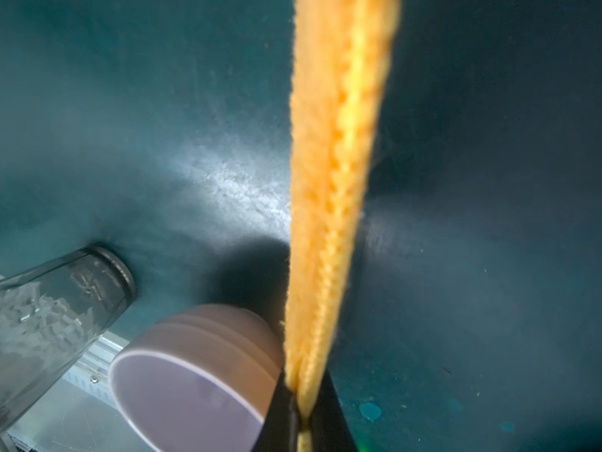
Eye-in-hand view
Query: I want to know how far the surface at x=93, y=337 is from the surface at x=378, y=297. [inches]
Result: 8.3
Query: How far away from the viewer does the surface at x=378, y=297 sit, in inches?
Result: 6.0
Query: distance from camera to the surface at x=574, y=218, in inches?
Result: 4.3
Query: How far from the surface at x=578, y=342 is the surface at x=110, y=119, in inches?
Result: 11.4
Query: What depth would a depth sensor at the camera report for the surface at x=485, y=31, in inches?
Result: 3.6
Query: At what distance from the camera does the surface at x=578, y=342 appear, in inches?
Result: 5.1
